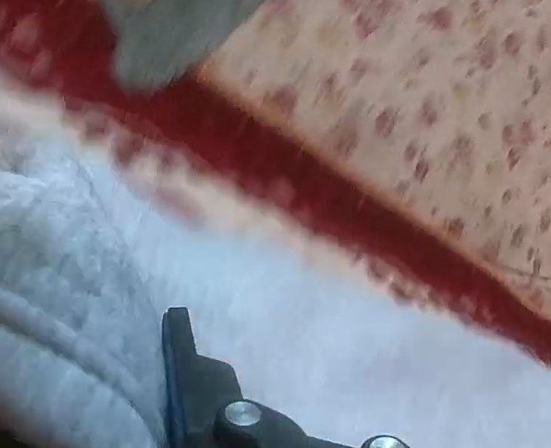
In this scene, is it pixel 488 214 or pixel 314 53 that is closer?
pixel 314 53

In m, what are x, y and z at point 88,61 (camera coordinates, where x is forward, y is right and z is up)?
(0.363, -0.156, 0.141)

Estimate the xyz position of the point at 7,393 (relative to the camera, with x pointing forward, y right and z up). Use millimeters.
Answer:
(65, -43, -30)

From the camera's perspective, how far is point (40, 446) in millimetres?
66

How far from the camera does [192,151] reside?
396mm

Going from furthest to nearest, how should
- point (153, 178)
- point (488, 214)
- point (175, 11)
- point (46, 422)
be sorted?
point (488, 214), point (175, 11), point (153, 178), point (46, 422)

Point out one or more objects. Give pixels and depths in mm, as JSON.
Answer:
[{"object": "floral cover", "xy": [487, 69], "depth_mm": 504}]

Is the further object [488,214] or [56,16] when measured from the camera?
[488,214]

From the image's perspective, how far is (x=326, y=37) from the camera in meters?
0.443

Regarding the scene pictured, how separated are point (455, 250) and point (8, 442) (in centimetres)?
54.8

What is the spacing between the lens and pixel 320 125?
459 millimetres

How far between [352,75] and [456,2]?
17.2 centimetres

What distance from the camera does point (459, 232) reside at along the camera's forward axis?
1.779 ft

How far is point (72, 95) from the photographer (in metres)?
0.350

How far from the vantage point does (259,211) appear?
381mm

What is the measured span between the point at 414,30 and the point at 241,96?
215 mm

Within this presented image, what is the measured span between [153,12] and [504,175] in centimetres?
45.1

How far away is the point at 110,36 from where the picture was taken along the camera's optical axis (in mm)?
367
